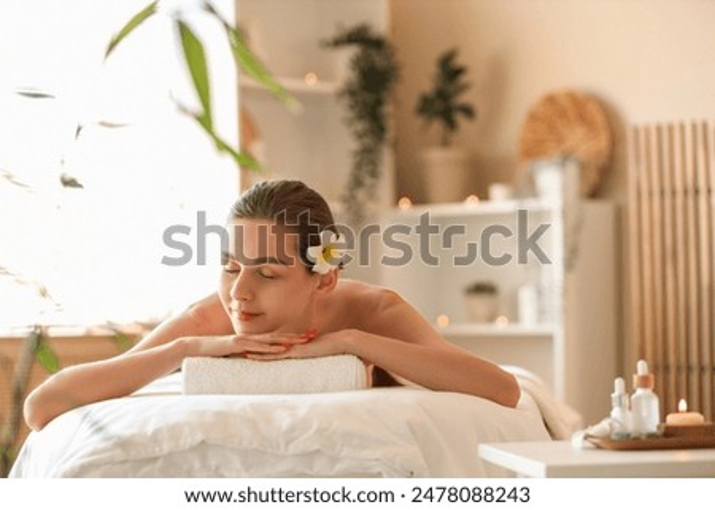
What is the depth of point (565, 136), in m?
5.946
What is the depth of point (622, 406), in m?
2.697
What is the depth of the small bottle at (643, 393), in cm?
270.9
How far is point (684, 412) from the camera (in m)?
2.723
